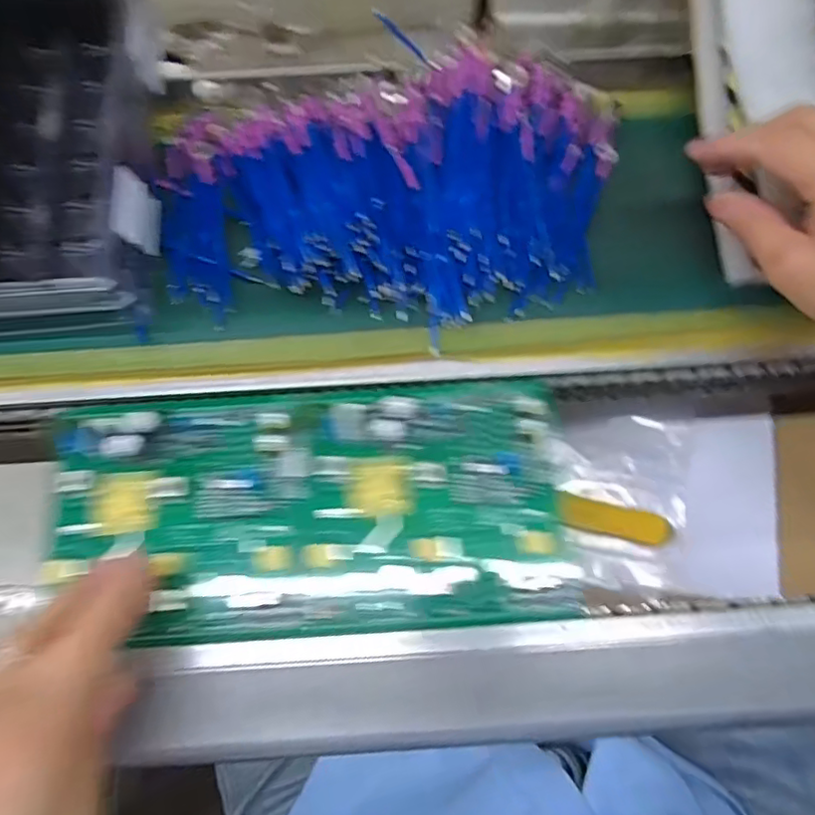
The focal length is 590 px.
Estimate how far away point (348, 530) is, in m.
0.283
